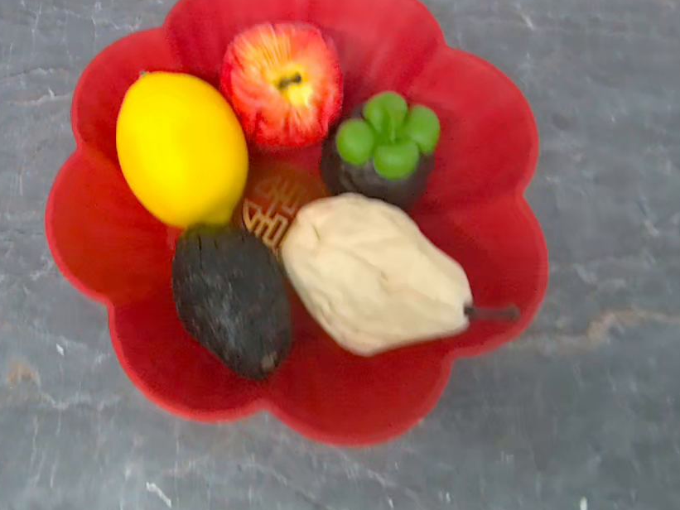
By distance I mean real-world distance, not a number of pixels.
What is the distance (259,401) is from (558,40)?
30.3 cm

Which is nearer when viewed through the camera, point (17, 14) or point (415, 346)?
point (415, 346)

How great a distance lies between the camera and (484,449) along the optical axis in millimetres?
319

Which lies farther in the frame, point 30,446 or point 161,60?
point 161,60

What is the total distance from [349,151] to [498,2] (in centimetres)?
19.0

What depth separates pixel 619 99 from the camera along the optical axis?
0.41 metres

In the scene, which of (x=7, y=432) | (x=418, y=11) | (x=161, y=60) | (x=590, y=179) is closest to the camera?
(x=7, y=432)

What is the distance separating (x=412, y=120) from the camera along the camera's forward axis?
30.3 cm

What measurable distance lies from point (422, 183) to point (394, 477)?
0.465ft

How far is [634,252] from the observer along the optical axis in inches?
14.61

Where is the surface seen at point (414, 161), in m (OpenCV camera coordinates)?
(0.033, -0.044, 0.298)

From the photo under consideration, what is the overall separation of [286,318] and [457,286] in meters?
0.07

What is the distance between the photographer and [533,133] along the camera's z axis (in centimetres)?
32.3

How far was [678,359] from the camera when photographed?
1.161 ft

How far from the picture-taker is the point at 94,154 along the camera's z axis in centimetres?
28.4

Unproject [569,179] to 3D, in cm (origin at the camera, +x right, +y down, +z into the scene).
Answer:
(12.6, -4.3, 38.1)

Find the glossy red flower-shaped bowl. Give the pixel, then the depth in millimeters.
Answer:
(488,125), 334 millimeters

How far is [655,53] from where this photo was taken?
1.385ft
